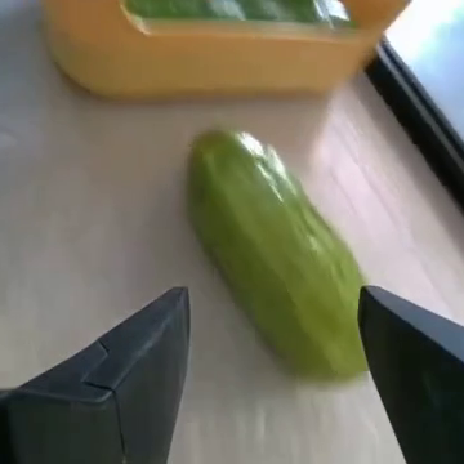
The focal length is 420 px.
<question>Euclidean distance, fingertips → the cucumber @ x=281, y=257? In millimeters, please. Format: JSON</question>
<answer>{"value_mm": 47}</answer>
